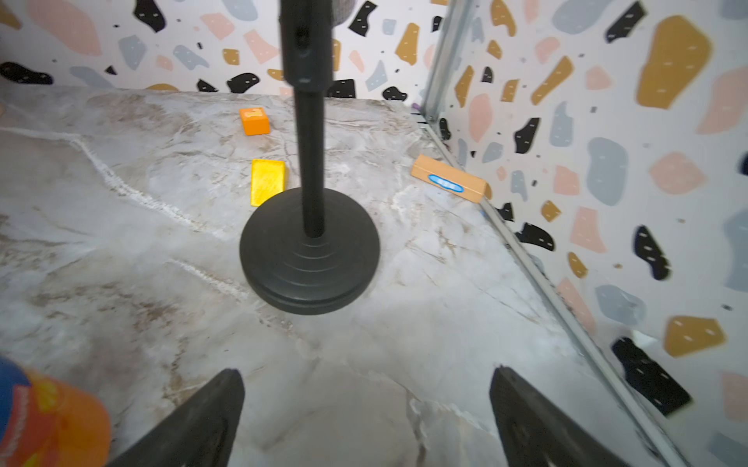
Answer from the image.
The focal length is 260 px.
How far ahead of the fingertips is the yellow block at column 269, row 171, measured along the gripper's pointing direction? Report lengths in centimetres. 18.2 cm
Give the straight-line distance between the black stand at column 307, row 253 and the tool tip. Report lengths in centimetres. 11.7 cm
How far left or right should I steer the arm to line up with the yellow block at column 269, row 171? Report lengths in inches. 3.8 in left
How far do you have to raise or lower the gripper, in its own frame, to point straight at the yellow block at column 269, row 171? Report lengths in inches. 1.0 in up
